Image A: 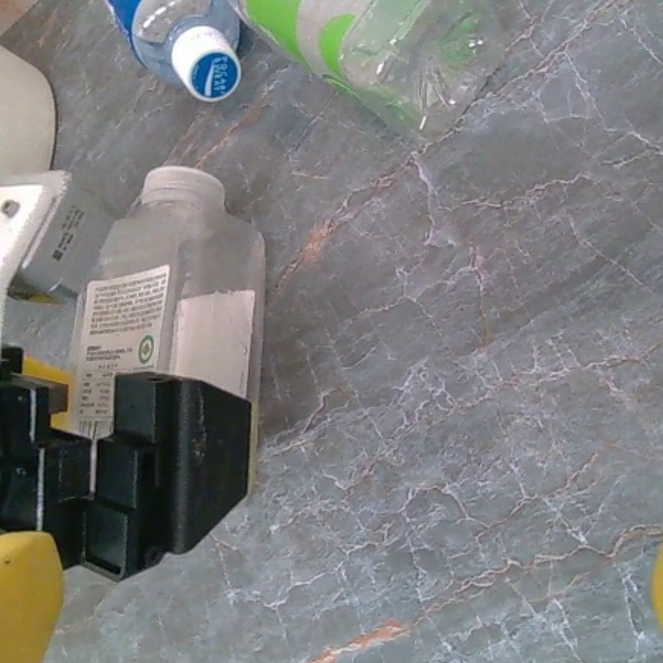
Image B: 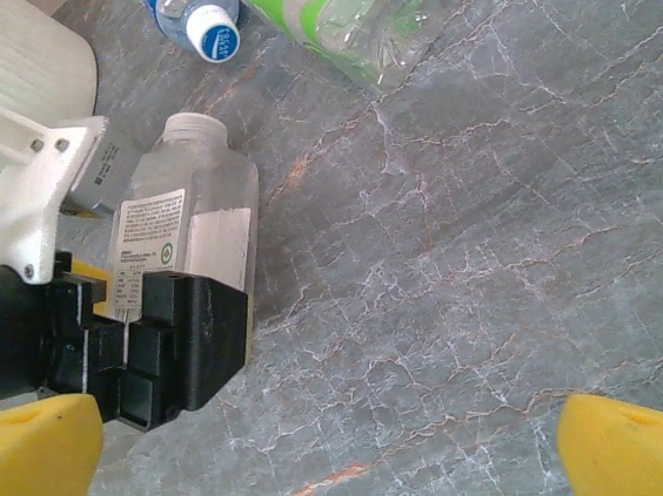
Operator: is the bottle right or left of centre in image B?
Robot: Left
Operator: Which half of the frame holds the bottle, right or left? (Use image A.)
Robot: Left
